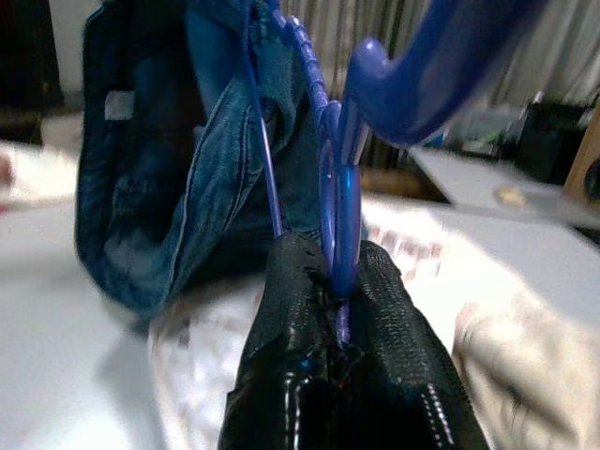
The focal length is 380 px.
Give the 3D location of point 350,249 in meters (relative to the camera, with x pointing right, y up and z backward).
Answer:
(0.009, -0.005, -0.073)

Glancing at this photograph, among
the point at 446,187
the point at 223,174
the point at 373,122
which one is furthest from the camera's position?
the point at 446,187

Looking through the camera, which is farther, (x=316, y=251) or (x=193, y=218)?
(x=193, y=218)

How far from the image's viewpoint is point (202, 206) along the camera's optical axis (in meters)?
0.230

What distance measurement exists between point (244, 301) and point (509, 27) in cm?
32.4

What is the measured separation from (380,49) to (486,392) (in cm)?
31.0

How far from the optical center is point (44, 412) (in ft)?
0.848

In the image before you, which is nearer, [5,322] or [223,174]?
[223,174]

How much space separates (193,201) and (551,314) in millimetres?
301

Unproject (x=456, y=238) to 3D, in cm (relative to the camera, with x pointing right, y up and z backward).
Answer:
(19.2, -1.9, -47.2)

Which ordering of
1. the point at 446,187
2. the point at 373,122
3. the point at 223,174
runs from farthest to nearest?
1. the point at 446,187
2. the point at 223,174
3. the point at 373,122

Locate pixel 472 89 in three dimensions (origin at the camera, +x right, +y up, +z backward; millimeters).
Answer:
(21, 17, -47)

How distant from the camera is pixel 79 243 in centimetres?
34.1

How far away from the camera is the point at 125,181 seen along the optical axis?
334mm

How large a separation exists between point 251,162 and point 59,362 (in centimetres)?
22.4

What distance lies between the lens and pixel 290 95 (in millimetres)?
222

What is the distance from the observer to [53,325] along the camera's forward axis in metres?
0.328

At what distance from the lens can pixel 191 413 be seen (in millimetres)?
262

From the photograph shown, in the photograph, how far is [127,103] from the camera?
30.5cm

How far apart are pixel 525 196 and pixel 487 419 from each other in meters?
0.734

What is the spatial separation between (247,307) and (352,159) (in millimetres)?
288

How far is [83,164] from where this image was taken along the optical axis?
318 mm

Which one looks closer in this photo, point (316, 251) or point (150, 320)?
point (316, 251)
